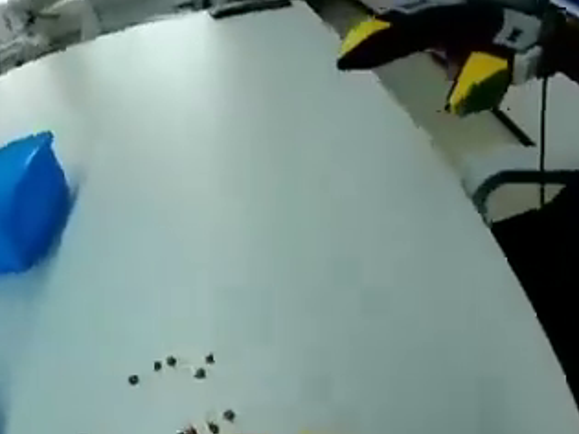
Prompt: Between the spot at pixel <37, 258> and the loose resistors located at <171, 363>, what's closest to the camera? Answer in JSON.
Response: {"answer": "loose resistors located at <171, 363>"}

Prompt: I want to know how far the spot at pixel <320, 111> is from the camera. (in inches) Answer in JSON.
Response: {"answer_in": 14.5}

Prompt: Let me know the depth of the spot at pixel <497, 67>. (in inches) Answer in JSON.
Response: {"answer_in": 6.8}

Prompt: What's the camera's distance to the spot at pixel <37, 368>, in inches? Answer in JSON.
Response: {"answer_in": 7.3}

